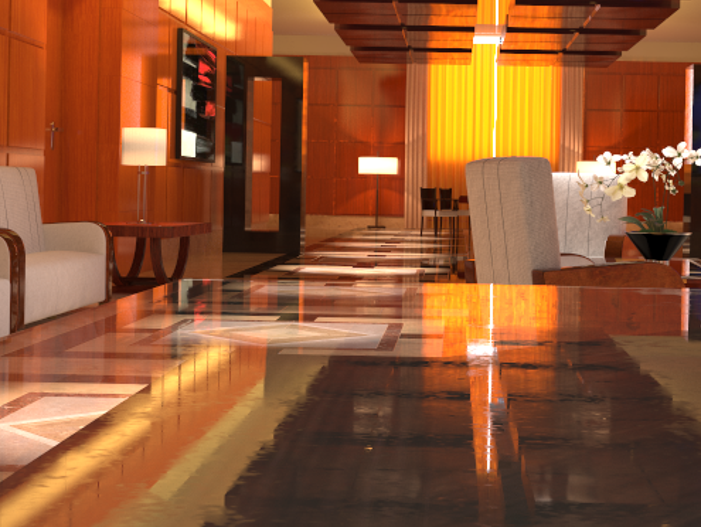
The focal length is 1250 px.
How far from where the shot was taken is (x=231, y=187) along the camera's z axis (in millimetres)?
16026

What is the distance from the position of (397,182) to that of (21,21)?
18.6 m

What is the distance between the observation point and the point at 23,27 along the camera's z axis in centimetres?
909

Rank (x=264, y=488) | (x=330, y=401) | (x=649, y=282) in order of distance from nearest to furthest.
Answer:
(x=264, y=488) → (x=330, y=401) → (x=649, y=282)

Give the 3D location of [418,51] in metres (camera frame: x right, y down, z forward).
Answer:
(1.20, -3.74, 22.01)

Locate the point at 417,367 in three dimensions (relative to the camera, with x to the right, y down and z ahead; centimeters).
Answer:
(4, 5, 66)

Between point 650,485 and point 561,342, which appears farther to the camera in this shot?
point 561,342

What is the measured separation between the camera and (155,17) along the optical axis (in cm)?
1231

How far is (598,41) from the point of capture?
19792mm

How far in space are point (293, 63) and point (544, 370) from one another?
609 inches

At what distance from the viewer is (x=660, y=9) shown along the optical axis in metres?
16.1

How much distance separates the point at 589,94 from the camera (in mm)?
26940

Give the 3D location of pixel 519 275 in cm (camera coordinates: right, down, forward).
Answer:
(60, 4, 442)

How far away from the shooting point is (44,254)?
309 inches

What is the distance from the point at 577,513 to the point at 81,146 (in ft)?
36.6

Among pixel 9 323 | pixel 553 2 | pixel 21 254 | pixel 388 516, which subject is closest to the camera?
pixel 388 516

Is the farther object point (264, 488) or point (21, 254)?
point (21, 254)

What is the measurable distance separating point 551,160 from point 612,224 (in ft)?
64.6

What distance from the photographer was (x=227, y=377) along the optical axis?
2.03 ft

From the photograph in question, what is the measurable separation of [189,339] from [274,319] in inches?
5.0

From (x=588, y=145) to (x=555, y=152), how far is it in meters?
0.74

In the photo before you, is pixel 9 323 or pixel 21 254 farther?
pixel 21 254

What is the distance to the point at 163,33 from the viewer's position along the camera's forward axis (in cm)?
1331
